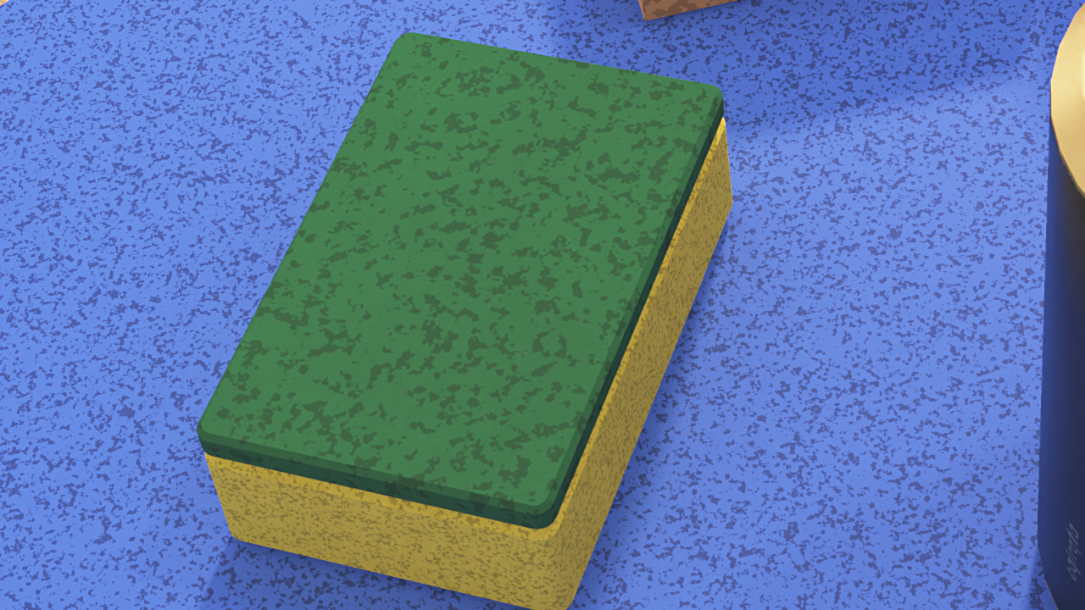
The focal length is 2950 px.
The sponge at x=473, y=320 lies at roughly 48.0 centimetres from the camera.
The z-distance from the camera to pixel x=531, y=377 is 47.2 centimetres.
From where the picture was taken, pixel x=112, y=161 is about 55.5 centimetres away.
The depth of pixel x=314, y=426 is 47.0 centimetres.
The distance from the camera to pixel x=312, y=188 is 54.5 centimetres.
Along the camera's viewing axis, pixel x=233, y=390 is 47.7 centimetres out.
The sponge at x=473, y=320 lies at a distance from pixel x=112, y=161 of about 10.7 centimetres.
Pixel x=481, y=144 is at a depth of 50.5 centimetres.
